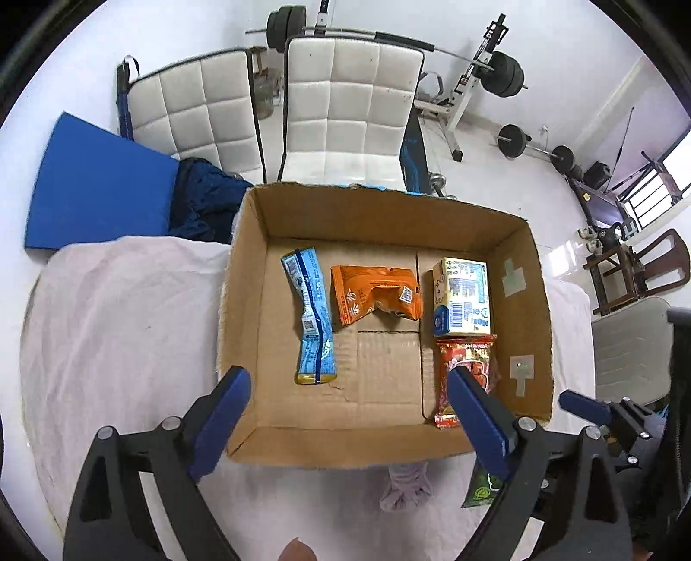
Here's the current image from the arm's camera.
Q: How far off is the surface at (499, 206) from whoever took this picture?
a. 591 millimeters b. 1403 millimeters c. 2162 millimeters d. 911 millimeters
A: b.
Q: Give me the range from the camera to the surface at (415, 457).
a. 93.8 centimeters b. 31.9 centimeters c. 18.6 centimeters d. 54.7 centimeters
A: c.
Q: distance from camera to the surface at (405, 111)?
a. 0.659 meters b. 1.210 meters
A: a.
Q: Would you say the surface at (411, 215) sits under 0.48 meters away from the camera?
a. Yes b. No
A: a.
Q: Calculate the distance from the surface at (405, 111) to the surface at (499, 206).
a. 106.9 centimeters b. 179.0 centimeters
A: a.
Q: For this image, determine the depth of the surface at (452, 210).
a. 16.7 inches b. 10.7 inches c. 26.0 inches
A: b.
